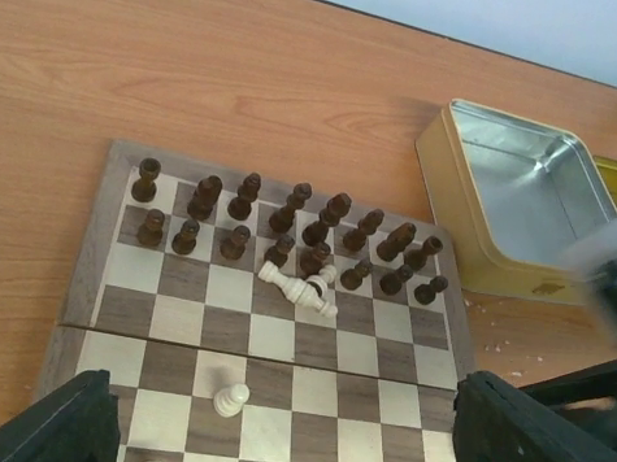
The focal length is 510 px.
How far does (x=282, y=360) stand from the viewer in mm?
321

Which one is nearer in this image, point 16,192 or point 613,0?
point 16,192

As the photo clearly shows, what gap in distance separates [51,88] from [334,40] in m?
0.313

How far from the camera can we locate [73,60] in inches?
15.93

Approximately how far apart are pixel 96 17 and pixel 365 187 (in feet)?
0.943

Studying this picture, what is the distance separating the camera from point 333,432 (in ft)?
1.021

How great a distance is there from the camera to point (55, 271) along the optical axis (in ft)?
1.030

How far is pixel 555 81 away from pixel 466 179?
401 mm

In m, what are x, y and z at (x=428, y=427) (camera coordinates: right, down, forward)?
(0.078, 0.129, 0.340)

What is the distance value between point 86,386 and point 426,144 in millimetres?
470

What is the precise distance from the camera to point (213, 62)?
1.543ft

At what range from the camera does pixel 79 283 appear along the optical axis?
0.292 metres

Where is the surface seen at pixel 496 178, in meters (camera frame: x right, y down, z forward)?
(0.203, -0.057, 0.560)

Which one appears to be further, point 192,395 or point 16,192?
point 16,192

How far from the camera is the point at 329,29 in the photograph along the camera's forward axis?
0.577m

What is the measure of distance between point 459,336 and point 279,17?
380 mm

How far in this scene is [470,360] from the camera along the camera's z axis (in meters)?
0.384

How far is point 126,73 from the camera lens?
0.421m

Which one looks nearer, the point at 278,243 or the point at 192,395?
the point at 192,395

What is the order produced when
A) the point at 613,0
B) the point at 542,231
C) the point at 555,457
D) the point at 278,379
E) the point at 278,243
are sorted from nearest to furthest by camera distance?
the point at 555,457, the point at 278,379, the point at 278,243, the point at 542,231, the point at 613,0

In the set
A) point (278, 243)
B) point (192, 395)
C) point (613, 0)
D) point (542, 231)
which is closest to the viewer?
point (192, 395)

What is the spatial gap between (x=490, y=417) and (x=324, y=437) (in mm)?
242

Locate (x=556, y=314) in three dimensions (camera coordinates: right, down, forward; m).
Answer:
(0.231, 0.078, 0.487)
